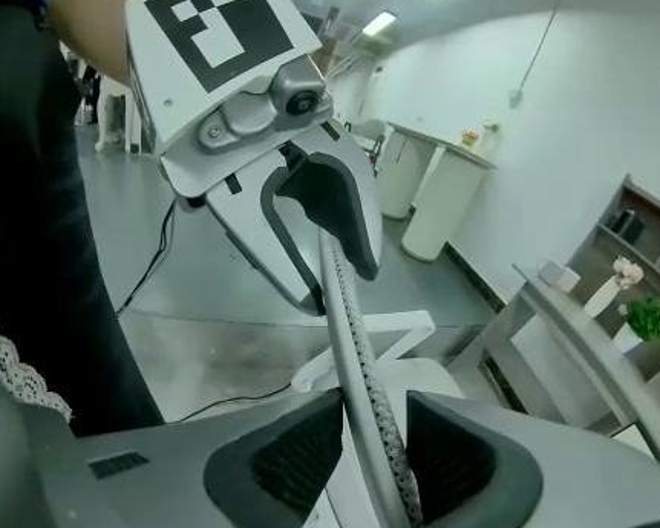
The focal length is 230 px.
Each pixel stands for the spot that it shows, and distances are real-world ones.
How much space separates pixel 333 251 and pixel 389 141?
2.05m

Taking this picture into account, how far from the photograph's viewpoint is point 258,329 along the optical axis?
2.742 feet

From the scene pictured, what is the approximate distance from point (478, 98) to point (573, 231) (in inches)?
56.04

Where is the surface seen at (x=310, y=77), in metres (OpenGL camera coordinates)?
(-0.016, 0.108, -0.118)

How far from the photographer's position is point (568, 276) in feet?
2.15

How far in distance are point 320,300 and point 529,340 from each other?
134.1 centimetres

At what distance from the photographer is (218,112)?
121 mm

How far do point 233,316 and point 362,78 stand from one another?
5400 millimetres

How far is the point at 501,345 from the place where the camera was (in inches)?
36.65

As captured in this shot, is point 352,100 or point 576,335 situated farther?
point 352,100

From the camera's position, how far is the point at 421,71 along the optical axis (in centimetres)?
236.8

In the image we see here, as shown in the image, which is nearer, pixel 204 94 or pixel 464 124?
pixel 204 94

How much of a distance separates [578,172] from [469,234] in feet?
2.78

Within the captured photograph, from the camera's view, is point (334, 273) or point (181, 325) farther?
point (181, 325)

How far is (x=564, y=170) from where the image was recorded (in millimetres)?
832

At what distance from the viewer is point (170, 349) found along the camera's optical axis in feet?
2.71

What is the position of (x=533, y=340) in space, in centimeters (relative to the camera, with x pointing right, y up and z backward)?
(105.2, -39.6, -87.5)

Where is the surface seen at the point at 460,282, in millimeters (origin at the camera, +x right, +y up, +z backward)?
(875, -117, -1395)

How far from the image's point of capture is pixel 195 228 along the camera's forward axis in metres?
1.25

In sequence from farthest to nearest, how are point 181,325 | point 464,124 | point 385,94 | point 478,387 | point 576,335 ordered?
point 385,94, point 464,124, point 478,387, point 181,325, point 576,335

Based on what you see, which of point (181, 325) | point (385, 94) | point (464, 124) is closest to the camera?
point (181, 325)

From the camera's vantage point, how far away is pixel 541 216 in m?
0.97

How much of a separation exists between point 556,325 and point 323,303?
895 mm
